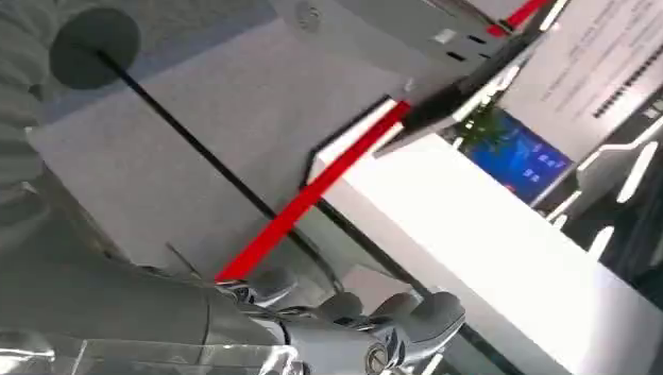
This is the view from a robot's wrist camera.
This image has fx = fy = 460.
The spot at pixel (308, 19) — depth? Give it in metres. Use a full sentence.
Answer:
The spot at pixel (308, 19) has a depth from the camera of 1.39 metres.
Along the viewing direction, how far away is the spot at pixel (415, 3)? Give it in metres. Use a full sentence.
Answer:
From where the picture was taken, the spot at pixel (415, 3) is about 1.26 metres away.
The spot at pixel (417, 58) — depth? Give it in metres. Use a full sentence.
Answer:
By my estimate, the spot at pixel (417, 58) is 1.18 metres from the camera.
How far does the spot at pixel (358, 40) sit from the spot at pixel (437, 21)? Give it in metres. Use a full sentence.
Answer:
Going straight from the spot at pixel (437, 21) to the spot at pixel (358, 40) covers 0.22 metres.
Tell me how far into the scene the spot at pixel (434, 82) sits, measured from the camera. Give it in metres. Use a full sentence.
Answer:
The spot at pixel (434, 82) sits 1.18 metres from the camera.
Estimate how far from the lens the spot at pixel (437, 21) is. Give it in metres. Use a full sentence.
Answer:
From the viewpoint of this photo, the spot at pixel (437, 21) is 1.22 metres away.
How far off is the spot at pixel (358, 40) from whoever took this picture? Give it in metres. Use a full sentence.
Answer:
The image puts the spot at pixel (358, 40) at a depth of 1.30 metres.
